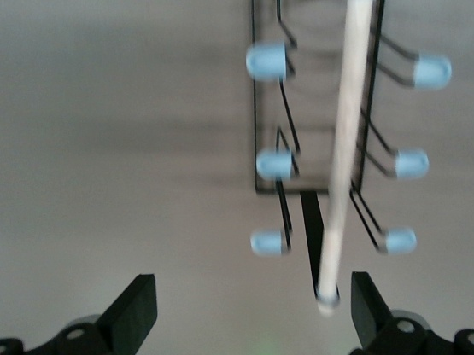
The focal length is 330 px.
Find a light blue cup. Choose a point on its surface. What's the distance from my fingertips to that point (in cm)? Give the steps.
Where the fingertips would meet: pixel (255, 278), depth ≈ 16.4 cm
Light blue cup: pixel (266, 58), depth ≈ 20.5 cm
Ahead = object depth - fingertip depth = 20.5 - 16.4 = 4.1 cm
Right of the fingertips ≈ 0.5 cm
Down from the fingertips ≈ -12.1 cm
Total distance = sqrt(ahead^2 + right^2 + down^2) = sqrt(4.1^2 + 0.5^2 + (-12.1)^2) = 12.8 cm
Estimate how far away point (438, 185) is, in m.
0.419
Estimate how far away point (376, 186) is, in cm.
41.8
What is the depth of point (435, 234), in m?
0.451
